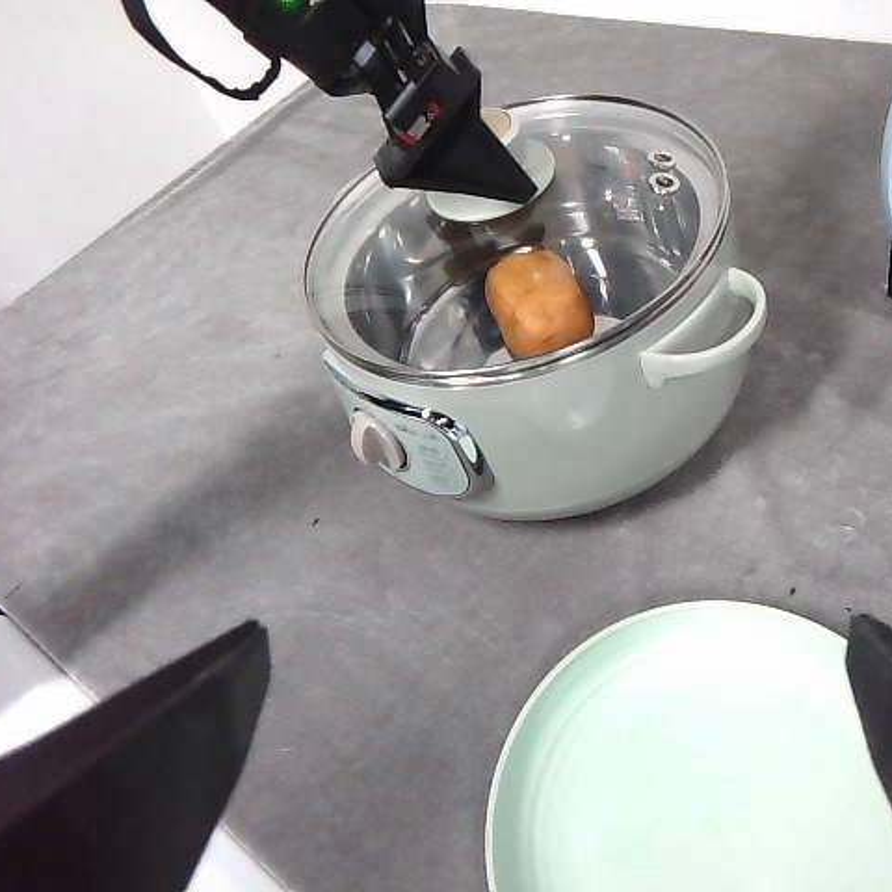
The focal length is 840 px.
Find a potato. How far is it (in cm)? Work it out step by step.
Location: (539, 307)
Edge pixels: (494, 318), (576, 283)
Size in pixels = √((576 - 494)² + (318 - 283)²) = 89 px
Real size ≈ 5.4 cm
Depth = focal length × real size / size in pixels = 840 × 5.4 / 89 = 51.0 cm
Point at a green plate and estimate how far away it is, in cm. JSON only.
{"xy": [684, 757], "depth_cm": 38.9}
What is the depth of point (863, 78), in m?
0.717
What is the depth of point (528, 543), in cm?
49.4
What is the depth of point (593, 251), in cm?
54.7
